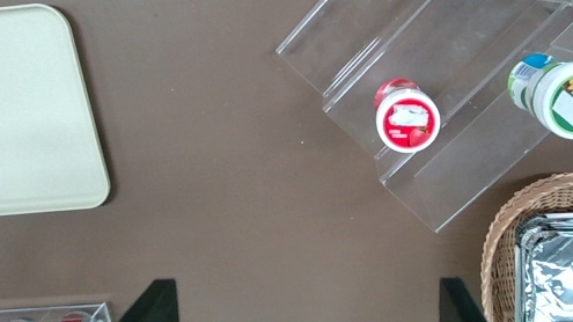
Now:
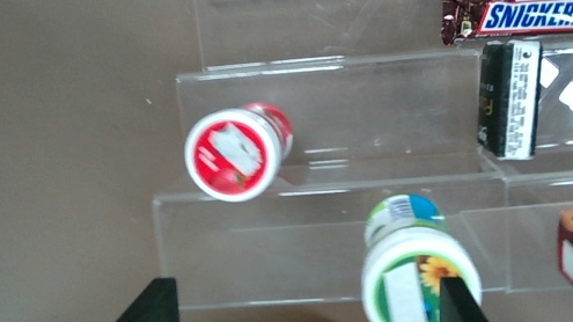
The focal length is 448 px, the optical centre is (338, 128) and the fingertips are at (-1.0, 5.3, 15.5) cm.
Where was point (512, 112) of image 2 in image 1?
out of view
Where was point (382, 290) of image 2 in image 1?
[557, 117]
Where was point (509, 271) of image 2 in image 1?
out of view
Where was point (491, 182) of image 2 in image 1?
[564, 12]
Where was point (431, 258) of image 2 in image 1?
[571, 81]
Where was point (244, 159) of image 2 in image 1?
[417, 117]
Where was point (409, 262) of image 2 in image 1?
[561, 92]
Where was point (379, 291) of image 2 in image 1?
[556, 119]
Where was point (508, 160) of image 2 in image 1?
out of view
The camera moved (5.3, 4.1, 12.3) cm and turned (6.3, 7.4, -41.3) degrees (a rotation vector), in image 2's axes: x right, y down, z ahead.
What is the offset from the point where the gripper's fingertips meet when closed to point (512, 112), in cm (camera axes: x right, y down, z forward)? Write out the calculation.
In image 1: out of view, so can't triangulate
Depth ≈ 28.4 cm
Right of the camera = (x - centre x) * depth / focal length = (512 - 338) * 28.4 / 448 = 11.0 cm
Down from the camera = (y - centre y) * depth / focal length = (112 - 128) * 28.4 / 448 = -1.0 cm
From the fingertips = (right, down, depth) - fingertips = (11.0, -1.0, 28.4) - (-1.0, 5.3, 15.5) = (12.0, -6.3, 12.9) cm
Between the fingers? no
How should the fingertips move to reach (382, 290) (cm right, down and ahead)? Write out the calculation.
In image 1: (557, 117)
Lens distortion: small
Without the rotation = (557, 117) rotated by (-6.3, -7.4, 41.3) degrees = (436, 286)
Shift in x = 436 - 382 = 54 px
Pixels from centre = 436 - 338 = 98 px
Depth = (focal length * move right - pixels from centre * move ahead) / shift = (448 * 5.3 - 98 * 12.3) / 54 = (2374.4 - 1205.4) / 54 = 1169 / 54 = 21.6 cm
Right of the camera = (x - centre x) * depth / focal length = (382 - 338) * 21.6 / 448 = 2.1 cm
Down from the camera = (y - centre y) * depth / focal length = (290 - 128) * 21.6 / 448 = 7.8 cm
From the fingertips = (right, down, depth) - fingertips = (2.1, 7.8, 21.6) - (-1.0, 5.3, 15.5) = (3.1, 2.5, 6.1) cm
Between the fingers? no
